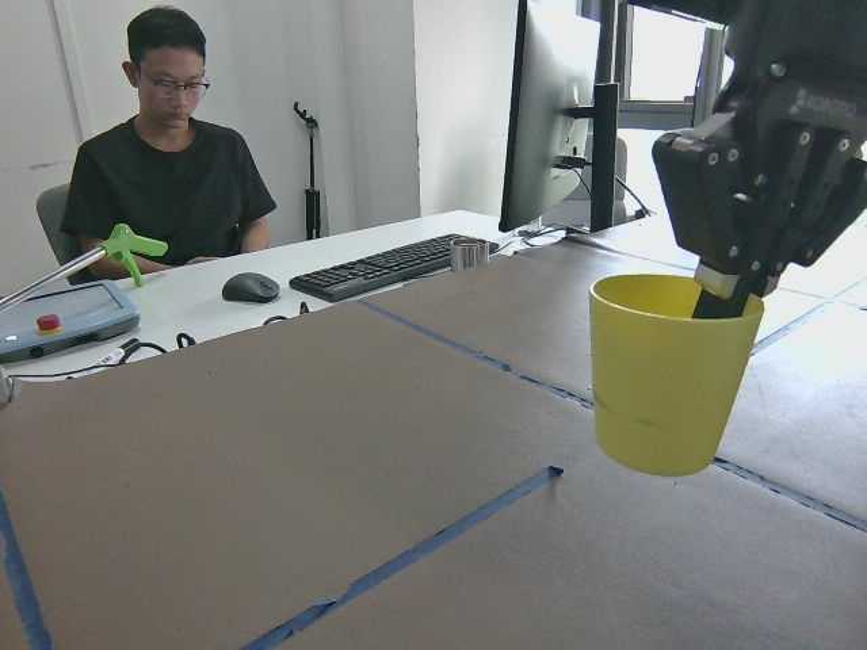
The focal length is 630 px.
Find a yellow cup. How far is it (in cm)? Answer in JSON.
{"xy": [669, 366], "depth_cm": 30.1}
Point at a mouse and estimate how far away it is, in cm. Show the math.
Position in the image: (245, 287)
Edges: (222, 287), (279, 287)
Size in the image = 279 - 222 = 57 px
Actual size: about 9.8 cm
Distance = focal length * actual size / size in the image = 630 * 9.8 / 57 = 108.3 cm
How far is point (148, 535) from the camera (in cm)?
38.9
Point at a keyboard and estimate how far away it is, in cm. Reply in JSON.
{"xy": [398, 264], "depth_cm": 120.4}
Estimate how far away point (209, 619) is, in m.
0.327
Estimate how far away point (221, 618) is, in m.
0.327
